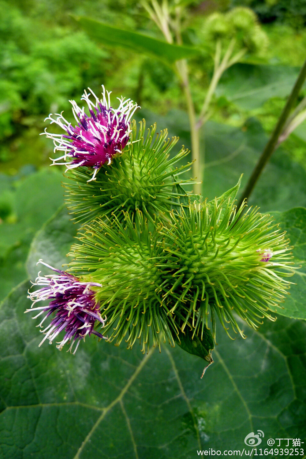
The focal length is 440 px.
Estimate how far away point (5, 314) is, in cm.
14.2
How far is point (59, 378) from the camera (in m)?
0.138
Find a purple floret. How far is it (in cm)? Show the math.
Pixel: (93, 132)
Opposite edges: (53, 164), (133, 102)
Size in the image = sqrt((133 - 53)^2 + (164 - 102)^2) = 101 px
Actual size ≈ 2.6 cm
Distance from the camera = focal length * actual size / size in the image = 440 * 2.6 / 101 = 11.3 cm
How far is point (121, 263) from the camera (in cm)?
10.7
